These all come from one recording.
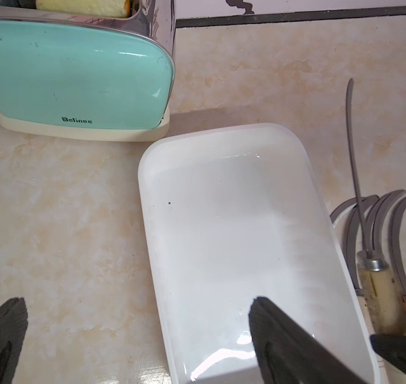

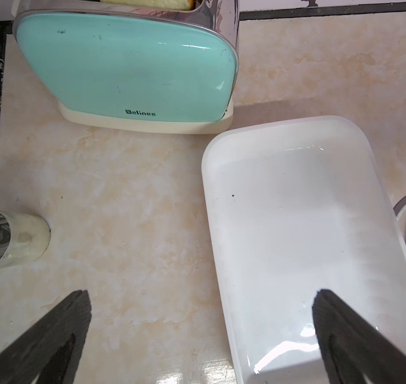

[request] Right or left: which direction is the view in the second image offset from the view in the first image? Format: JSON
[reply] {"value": "left"}
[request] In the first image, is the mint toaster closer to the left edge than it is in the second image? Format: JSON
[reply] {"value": "yes"}
